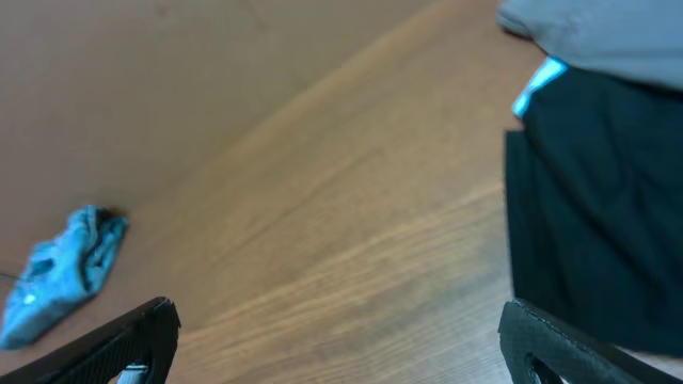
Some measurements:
Seen from the camera, the black garment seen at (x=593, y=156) lies at a depth of 215 mm.
Compared with the fingertips, the black garment sits off to the side by 160 mm right.
